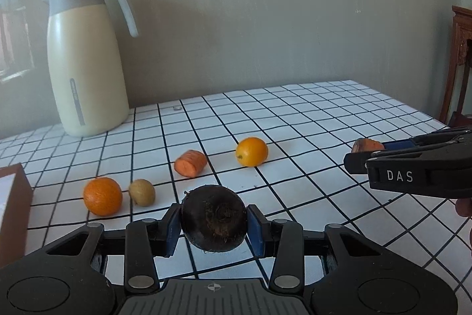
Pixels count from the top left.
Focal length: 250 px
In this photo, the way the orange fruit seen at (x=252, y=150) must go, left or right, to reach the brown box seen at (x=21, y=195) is left.
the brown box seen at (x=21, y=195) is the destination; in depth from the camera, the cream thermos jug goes closer
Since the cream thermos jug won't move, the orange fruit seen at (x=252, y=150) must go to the left in the image to meet it.
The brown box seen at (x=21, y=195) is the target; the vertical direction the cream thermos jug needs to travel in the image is down.
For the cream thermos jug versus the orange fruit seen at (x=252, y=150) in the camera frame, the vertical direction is up.
